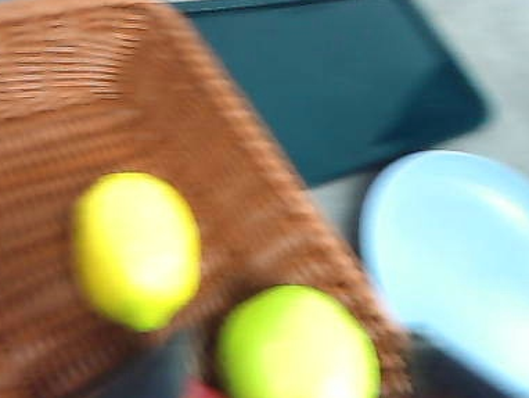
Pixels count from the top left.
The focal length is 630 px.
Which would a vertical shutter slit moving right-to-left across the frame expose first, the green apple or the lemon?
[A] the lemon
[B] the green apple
B
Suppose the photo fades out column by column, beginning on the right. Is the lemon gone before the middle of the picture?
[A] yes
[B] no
B
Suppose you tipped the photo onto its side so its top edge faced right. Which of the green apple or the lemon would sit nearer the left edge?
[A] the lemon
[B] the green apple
B
